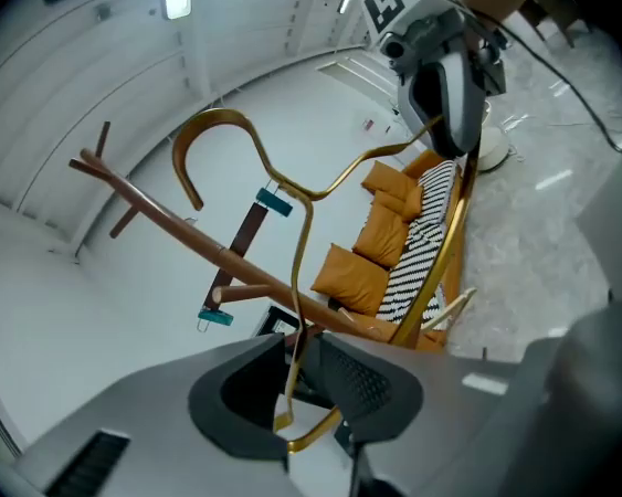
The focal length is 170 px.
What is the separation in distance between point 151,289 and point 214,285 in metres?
1.21

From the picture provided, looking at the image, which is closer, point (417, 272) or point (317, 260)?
point (417, 272)

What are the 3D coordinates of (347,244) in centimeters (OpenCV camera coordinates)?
(30.5, -3.3, 138.5)

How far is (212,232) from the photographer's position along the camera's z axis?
1.12 meters

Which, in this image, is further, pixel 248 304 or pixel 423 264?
pixel 248 304

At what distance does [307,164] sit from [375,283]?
1204 mm

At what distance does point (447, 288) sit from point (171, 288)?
1742mm

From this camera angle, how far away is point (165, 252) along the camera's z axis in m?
0.99

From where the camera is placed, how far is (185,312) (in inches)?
37.00

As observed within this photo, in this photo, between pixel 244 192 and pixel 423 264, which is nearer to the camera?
pixel 423 264

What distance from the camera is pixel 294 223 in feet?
4.27

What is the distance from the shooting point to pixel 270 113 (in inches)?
60.96

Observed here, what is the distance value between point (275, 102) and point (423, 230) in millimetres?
2114

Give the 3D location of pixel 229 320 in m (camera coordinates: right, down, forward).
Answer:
(-0.147, 0.132, 0.267)

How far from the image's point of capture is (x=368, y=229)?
1343 millimetres

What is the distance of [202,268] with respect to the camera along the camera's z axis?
1.04 m

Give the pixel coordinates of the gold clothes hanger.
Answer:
(297, 253)

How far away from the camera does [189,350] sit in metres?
0.88
